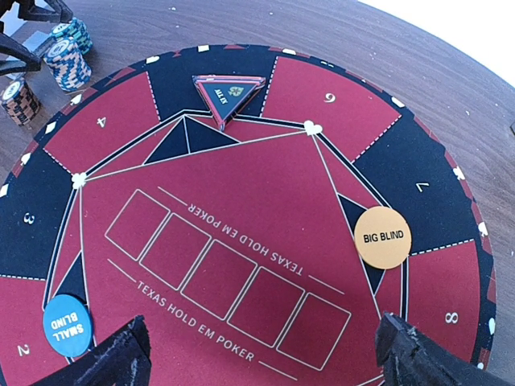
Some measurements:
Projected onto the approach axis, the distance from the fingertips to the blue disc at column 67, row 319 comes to 37 mm.
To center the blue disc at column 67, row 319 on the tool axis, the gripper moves 146 mm to the left and 61 mm down.
